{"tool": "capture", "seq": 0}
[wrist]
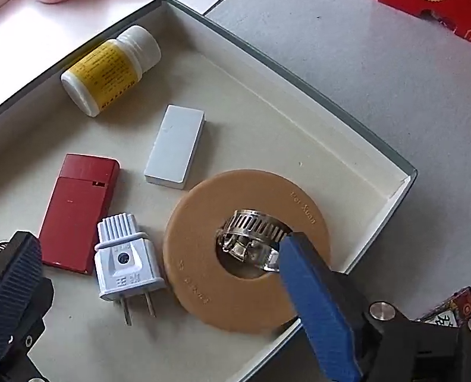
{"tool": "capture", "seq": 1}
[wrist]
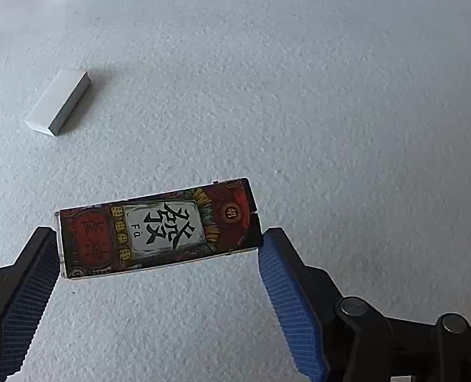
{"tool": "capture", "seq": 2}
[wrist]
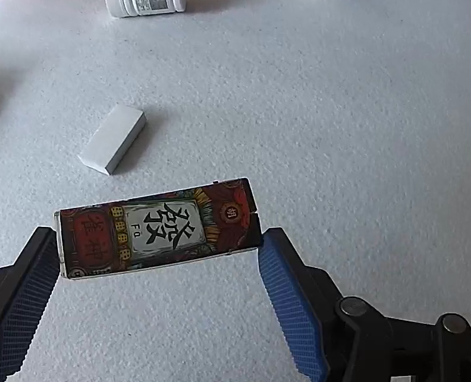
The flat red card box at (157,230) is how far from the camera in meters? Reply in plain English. The distance between the lens and the flat red card box at (157,230) is 0.115m.
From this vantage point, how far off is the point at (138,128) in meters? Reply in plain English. The point at (138,128) appears at a camera distance of 0.239m.
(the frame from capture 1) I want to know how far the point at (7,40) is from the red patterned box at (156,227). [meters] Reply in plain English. Measured in 3D, the distance from the point at (7,40) to the red patterned box at (156,227) is 0.273m.
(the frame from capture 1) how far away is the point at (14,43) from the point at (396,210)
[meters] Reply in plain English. Going straight from the point at (396,210) to the point at (14,43) covers 0.319m.
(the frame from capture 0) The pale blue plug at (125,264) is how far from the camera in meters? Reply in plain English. The estimated depth of the pale blue plug at (125,264) from the camera is 0.171m.
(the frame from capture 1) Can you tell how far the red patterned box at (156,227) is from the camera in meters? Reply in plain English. The depth of the red patterned box at (156,227) is 0.115m.
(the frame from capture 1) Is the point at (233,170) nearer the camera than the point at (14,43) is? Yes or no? Yes
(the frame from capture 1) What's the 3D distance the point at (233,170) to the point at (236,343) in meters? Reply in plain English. The point at (233,170) and the point at (236,343) sit about 0.089m from each other.
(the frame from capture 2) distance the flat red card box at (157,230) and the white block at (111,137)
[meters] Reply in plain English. The flat red card box at (157,230) and the white block at (111,137) are 0.136m apart.
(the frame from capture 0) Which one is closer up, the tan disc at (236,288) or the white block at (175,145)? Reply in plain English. Weighing the tan disc at (236,288) against the white block at (175,145) for camera distance, the nearer is the tan disc.
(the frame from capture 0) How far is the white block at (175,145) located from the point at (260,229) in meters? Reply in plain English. Measured in 3D, the distance from the white block at (175,145) to the point at (260,229) is 0.079m.
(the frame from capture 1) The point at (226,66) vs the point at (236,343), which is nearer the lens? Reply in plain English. In the depth comparison of the point at (226,66) and the point at (236,343), the closer one is the point at (236,343).
